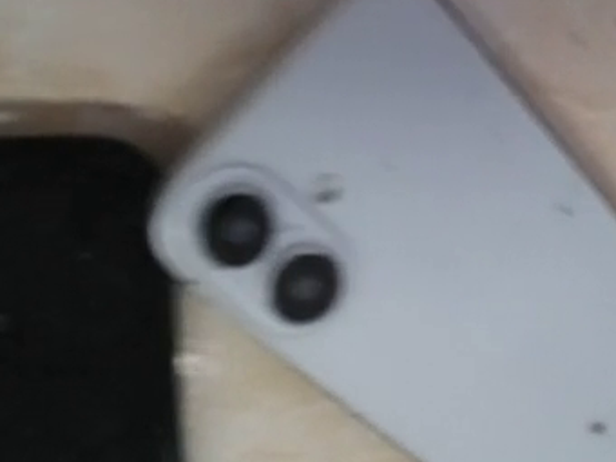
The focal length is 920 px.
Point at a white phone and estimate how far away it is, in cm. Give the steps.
Pixel: (383, 211)
Endpoints: (339, 398), (571, 158)
Apparent size = sqrt((571 - 339)**2 + (398 - 158)**2) = 334 px
Actual size ~ 6.9 cm
Depth = focal length * actual size / apparent size = 920 * 6.9 / 334 = 19.0 cm
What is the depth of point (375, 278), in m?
0.178
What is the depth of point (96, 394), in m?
0.171
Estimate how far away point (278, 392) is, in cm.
19.3
